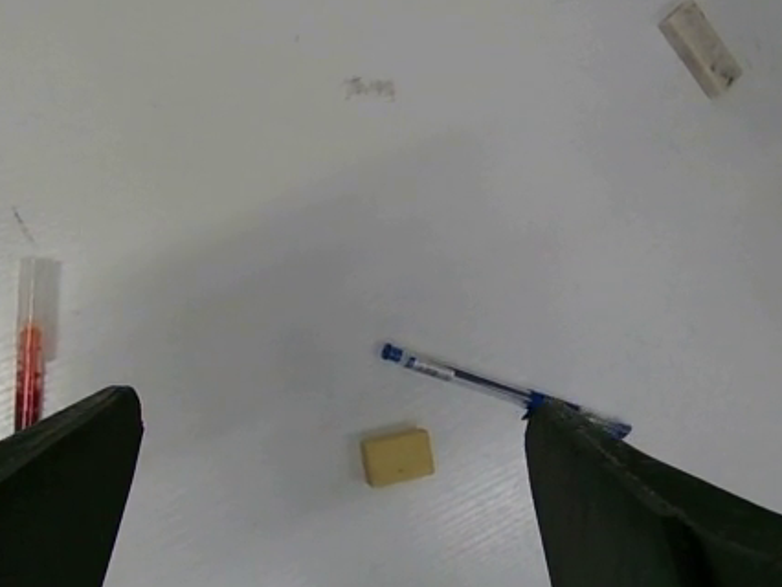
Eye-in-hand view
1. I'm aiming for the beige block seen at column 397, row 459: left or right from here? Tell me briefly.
Right for the beige block seen at column 397, row 459.
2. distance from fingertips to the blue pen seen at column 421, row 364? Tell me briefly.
My estimate: 21.3 cm.
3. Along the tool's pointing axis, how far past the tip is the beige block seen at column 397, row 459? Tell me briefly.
Approx. 9.1 cm.
